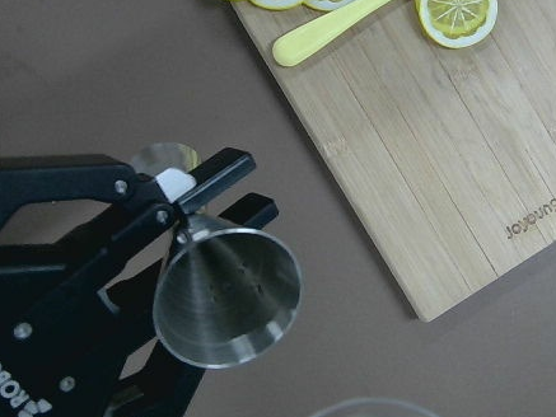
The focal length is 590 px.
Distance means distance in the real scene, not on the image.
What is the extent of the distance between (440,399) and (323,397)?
8.8 cm

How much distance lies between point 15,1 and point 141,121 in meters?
0.124

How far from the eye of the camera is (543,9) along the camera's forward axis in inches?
16.49

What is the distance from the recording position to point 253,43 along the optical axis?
0.432 metres

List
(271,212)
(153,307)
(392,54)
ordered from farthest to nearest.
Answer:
(392,54) > (271,212) > (153,307)

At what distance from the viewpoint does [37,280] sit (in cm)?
19.8

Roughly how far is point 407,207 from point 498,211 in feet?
0.221

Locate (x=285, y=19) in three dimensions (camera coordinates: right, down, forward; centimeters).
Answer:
(0.5, -13.5, 41.3)

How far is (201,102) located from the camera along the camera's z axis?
432 mm

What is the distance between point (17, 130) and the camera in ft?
1.410

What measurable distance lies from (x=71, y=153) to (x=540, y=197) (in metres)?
0.342

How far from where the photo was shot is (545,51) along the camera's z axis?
42.0 cm

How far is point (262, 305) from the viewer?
212 millimetres

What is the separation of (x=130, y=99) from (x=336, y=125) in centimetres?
15.1

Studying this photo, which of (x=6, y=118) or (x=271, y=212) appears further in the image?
(x=6, y=118)

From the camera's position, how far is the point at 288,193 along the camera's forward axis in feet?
1.428

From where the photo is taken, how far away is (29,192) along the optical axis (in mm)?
196

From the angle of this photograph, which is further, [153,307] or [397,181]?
[397,181]

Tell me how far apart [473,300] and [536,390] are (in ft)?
0.275

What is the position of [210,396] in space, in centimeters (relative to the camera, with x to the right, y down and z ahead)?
(-4.8, 13.4, 43.7)

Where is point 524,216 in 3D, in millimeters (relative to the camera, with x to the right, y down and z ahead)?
(181, 6, 423)

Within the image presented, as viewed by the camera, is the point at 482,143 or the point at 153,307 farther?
the point at 482,143

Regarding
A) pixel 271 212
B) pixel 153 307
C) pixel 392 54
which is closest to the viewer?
pixel 153 307
